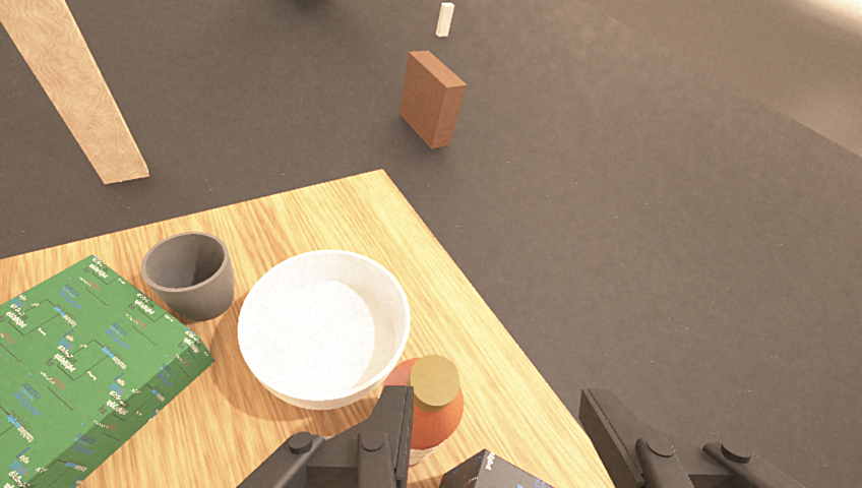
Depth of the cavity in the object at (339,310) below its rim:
4 cm
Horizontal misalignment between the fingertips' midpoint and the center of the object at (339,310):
14 cm
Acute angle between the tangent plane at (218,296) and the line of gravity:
6°
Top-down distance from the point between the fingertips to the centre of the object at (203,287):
24 cm
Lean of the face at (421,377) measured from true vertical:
90°
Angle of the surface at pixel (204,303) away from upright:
6°
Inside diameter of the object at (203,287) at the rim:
6 cm
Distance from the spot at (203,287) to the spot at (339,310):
12 cm
